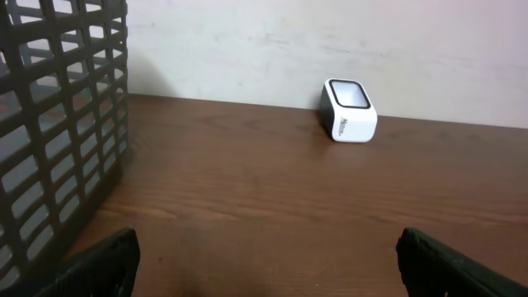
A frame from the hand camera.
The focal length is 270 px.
**Question:** left or right of the gripper, the dark grid basket at (x=64, y=96)?
**Answer:** Left

**Question:** Estimate how far from the lens the dark grid basket at (x=64, y=96) is. [centimeters]
**Answer:** 19.4 centimetres

